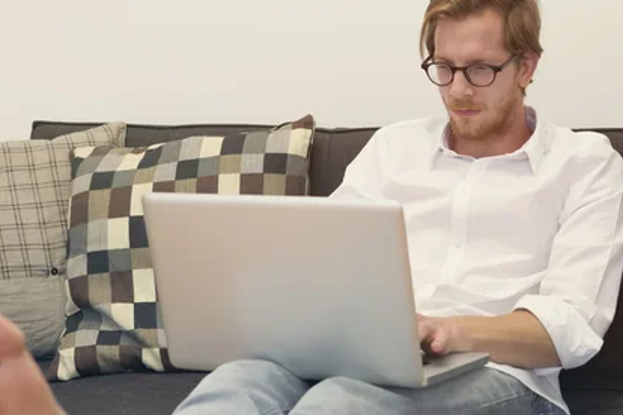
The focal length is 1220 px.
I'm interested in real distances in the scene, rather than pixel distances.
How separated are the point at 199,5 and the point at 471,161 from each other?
106 centimetres

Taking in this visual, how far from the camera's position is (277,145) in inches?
92.8

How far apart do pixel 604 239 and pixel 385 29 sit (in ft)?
3.03

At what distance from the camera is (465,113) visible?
2085mm

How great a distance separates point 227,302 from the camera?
1652 millimetres

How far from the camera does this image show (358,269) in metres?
1.53

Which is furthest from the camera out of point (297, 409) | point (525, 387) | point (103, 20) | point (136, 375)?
point (103, 20)

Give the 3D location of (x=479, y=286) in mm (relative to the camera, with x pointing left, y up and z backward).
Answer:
(-278, -131, -2011)

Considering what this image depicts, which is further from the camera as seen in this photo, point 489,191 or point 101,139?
point 101,139

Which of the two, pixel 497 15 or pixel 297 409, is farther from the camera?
pixel 497 15

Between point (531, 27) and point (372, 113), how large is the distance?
2.20ft

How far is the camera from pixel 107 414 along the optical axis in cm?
198

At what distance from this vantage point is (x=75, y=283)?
2366 millimetres

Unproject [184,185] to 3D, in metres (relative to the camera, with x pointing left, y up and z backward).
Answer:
(0.25, 0.04, -2.37)

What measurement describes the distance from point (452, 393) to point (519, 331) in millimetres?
182

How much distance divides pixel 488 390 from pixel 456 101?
1.82 feet

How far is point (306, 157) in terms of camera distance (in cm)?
236

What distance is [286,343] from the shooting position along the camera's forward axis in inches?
65.5

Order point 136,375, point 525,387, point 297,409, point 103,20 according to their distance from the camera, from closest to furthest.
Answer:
point 297,409
point 525,387
point 136,375
point 103,20

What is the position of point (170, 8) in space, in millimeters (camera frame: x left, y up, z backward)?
(343, 486, -2984)

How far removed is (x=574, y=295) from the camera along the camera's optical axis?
6.17 ft

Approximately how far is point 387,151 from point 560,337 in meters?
0.56
